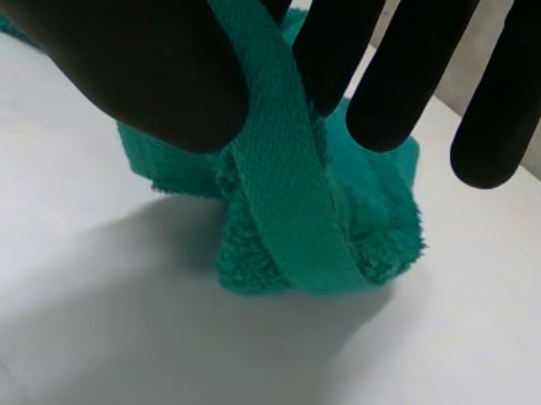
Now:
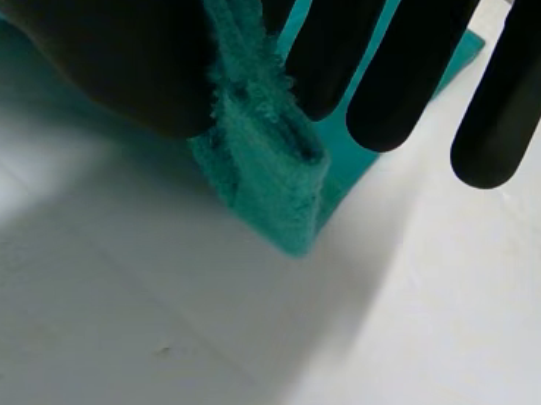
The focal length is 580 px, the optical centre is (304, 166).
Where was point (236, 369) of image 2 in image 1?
out of view
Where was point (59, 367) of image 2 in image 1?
out of view
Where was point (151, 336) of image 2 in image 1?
out of view
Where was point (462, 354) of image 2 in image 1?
out of view
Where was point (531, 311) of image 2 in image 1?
out of view
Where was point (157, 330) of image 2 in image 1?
out of view
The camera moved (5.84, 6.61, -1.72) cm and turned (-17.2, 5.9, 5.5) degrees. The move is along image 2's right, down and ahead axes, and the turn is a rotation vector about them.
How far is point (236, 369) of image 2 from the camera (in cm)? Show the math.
Match in image 1: out of view, so can't triangulate
Estimated depth ≈ 15.4 cm
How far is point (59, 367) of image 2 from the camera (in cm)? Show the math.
Match in image 1: out of view, so can't triangulate
Estimated depth ≈ 13.3 cm
